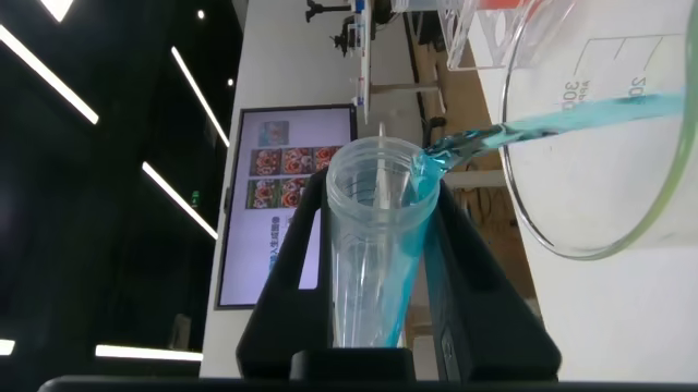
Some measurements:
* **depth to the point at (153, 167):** 4.81 metres.
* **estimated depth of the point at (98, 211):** 4.13 metres.
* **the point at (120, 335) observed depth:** 4.22 metres.
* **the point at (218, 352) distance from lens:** 2.80 metres.
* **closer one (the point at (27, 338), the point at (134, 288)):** The point at (27, 338).
